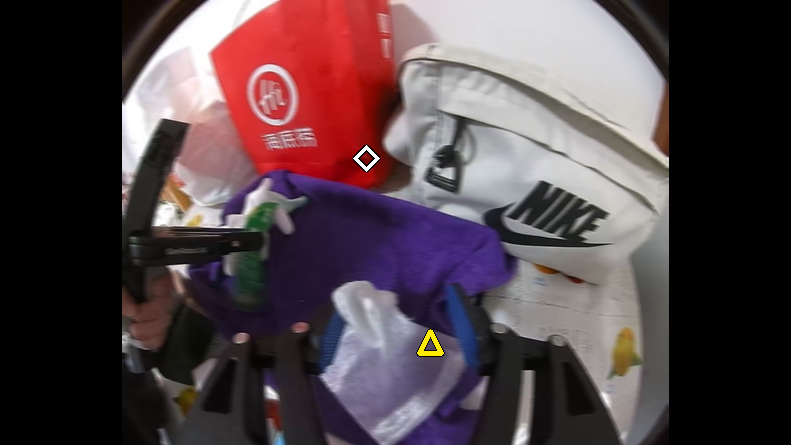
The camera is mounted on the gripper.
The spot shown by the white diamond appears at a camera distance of 23.0 cm.
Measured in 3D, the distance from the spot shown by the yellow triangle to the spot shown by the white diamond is 19.8 cm.
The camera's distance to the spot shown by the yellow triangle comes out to 13.5 cm.
